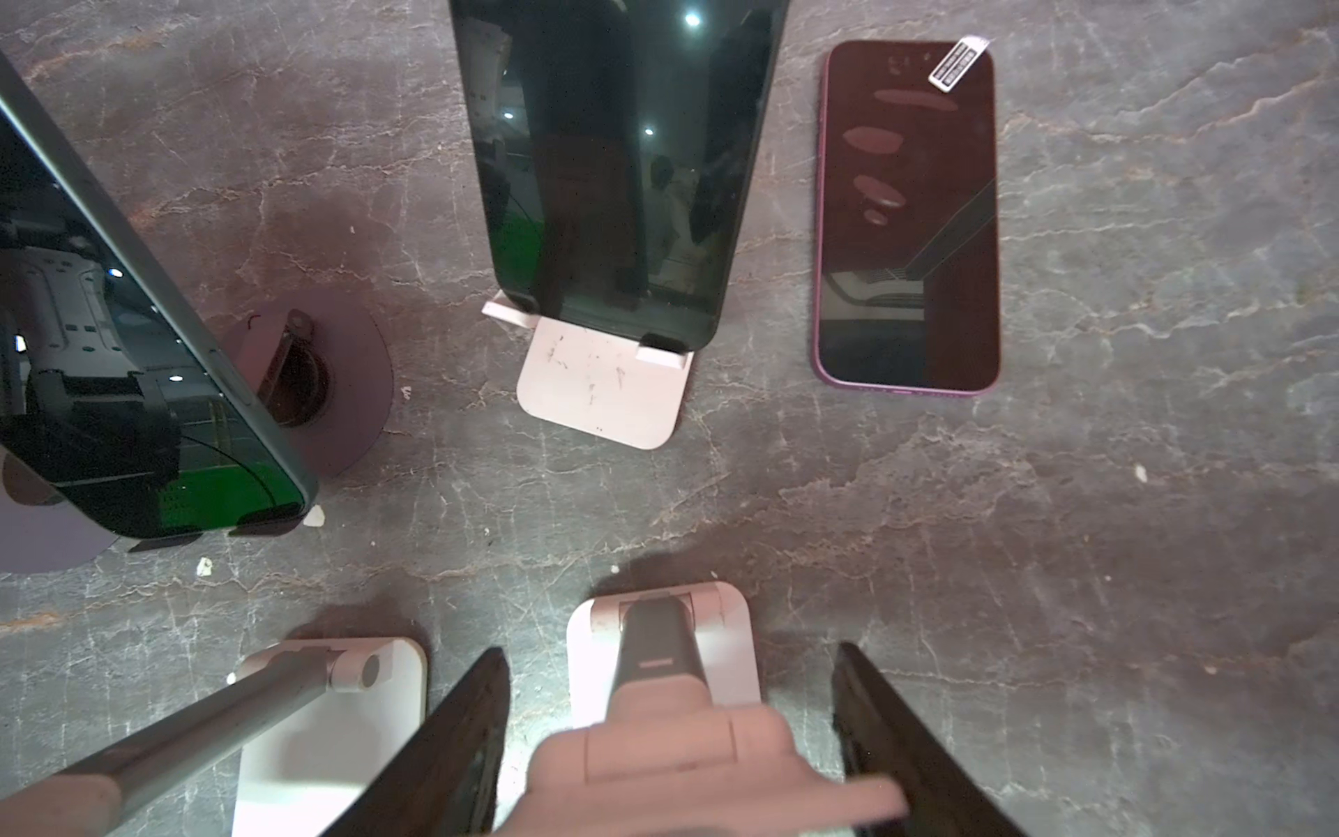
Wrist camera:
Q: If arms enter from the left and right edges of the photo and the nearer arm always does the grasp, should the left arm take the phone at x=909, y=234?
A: No.
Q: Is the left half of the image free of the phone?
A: Yes.
